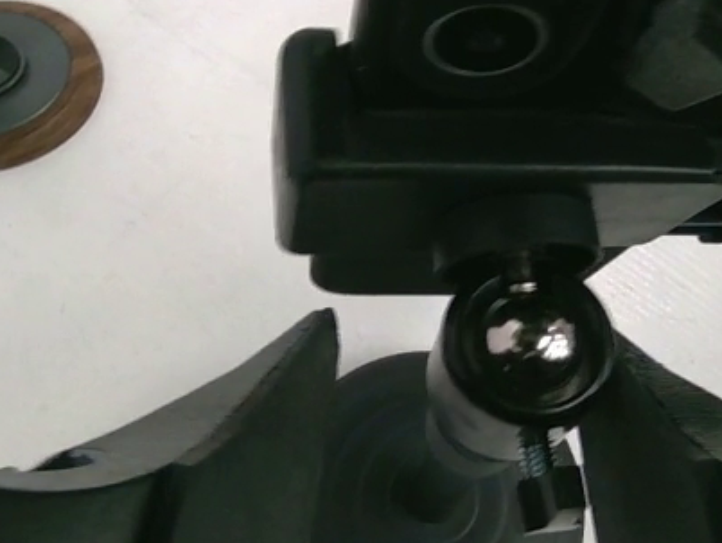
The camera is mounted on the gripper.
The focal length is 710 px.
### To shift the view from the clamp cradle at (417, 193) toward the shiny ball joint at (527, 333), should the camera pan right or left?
right

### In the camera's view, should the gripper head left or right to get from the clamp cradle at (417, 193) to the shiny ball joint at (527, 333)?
right

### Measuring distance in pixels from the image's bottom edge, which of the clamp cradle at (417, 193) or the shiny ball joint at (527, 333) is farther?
the clamp cradle

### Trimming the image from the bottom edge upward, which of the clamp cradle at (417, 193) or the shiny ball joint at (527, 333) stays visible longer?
the clamp cradle

